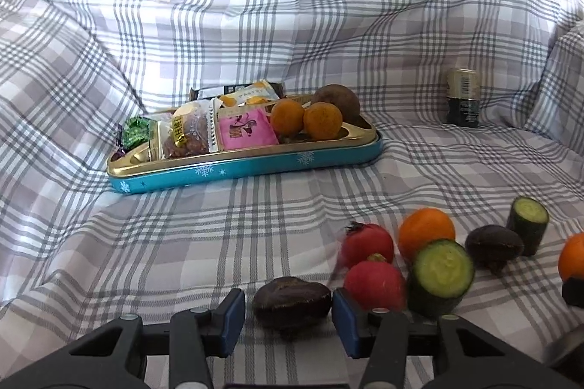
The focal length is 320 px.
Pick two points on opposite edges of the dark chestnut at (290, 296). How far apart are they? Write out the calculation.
True size ≈ 2.8 cm
Edges: (289, 276), (294, 330)
Apparent size = √((294 − 289)² + (330 − 276)²) = 54 px
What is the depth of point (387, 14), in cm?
38.8
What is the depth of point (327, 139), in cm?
31.0
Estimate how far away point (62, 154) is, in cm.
29.7
